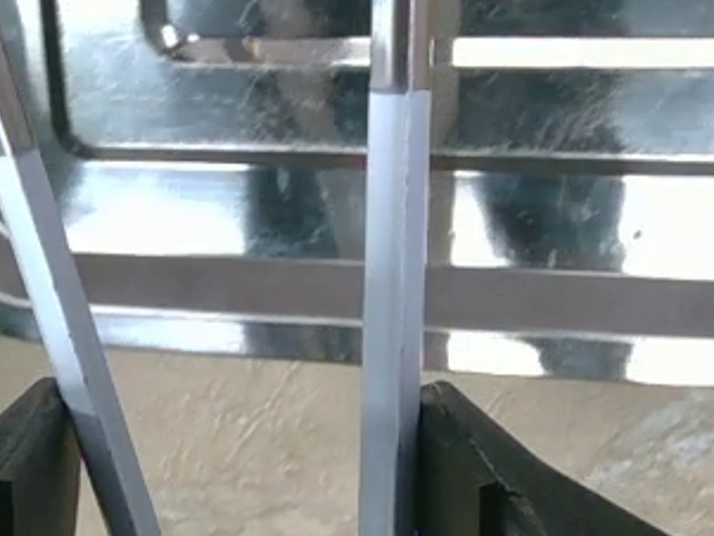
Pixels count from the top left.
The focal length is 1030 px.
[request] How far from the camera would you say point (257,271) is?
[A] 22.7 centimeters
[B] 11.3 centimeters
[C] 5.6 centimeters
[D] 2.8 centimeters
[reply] A
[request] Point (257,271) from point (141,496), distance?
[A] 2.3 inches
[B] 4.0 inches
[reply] B
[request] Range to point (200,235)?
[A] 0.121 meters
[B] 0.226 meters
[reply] B
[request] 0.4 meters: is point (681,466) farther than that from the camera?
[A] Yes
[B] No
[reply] B
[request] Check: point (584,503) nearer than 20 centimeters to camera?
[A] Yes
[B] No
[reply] A
